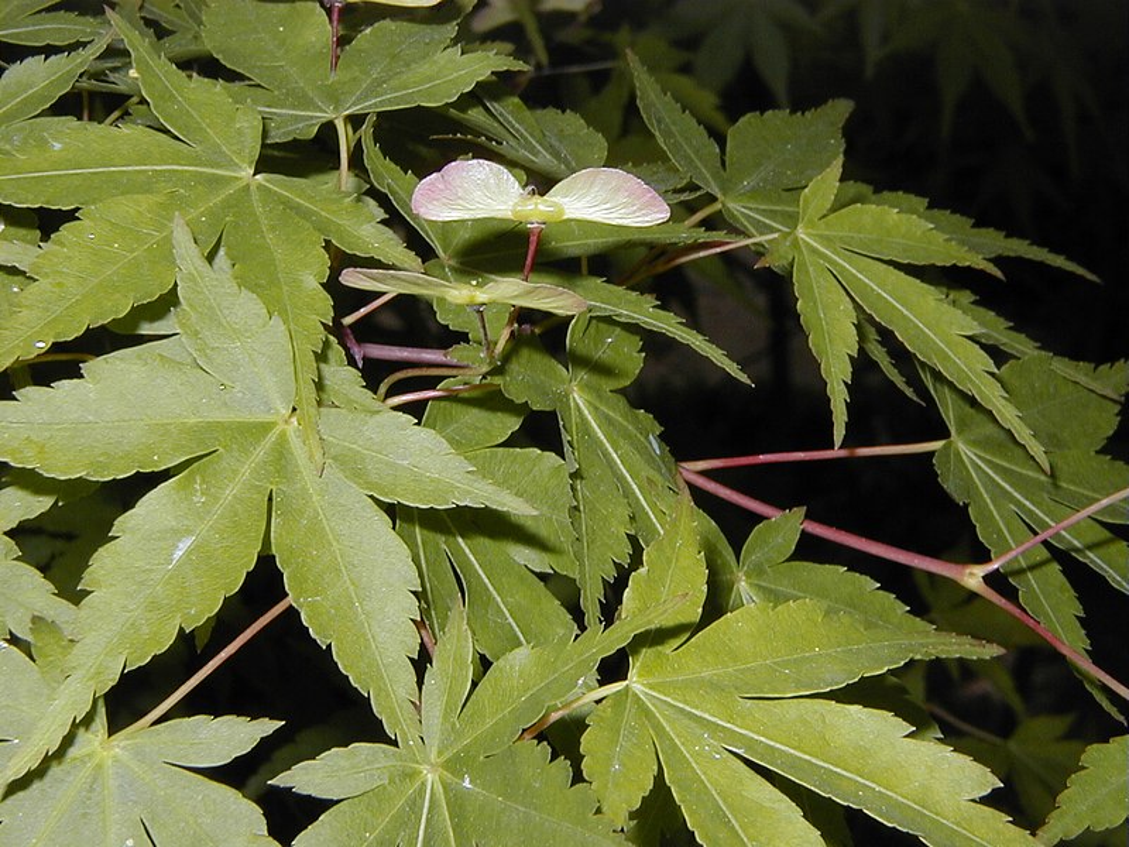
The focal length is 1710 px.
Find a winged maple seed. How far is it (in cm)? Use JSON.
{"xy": [534, 208], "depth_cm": 22.2}
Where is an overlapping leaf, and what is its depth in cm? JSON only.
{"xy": [600, 443], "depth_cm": 25.4}
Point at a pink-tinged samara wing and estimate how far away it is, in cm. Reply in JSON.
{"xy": [608, 198], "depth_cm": 22.2}
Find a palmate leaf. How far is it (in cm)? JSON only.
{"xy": [886, 297], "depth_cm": 26.3}
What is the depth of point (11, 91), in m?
0.244
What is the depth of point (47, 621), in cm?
22.1
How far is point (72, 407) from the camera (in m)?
0.216
